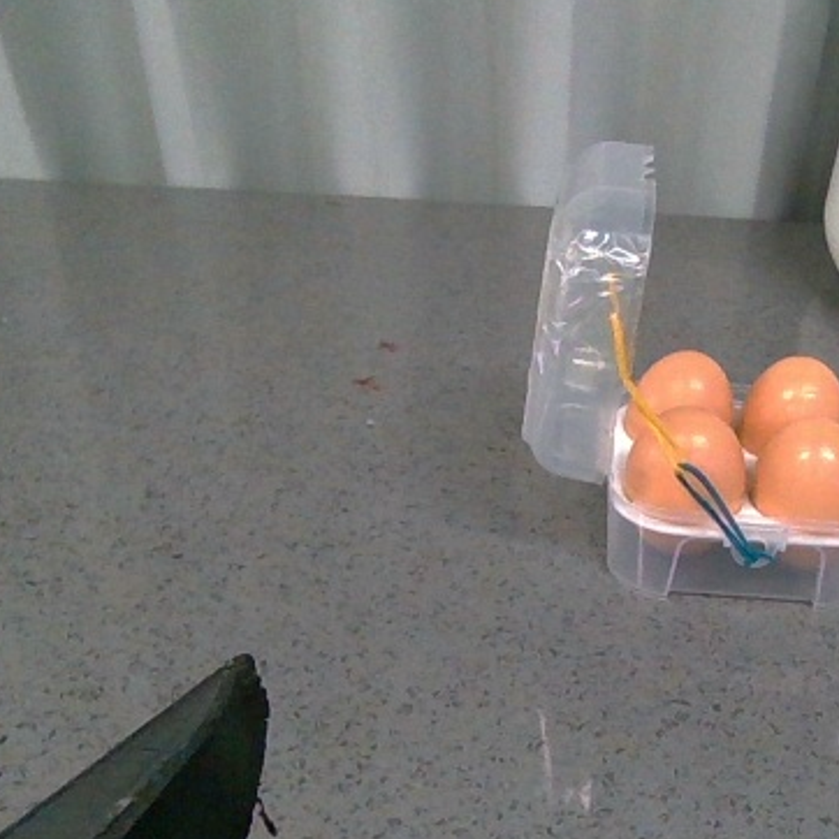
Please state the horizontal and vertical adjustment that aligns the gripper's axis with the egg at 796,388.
8 cm to the right, 7 cm down
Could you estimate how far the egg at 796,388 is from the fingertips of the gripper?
27 cm
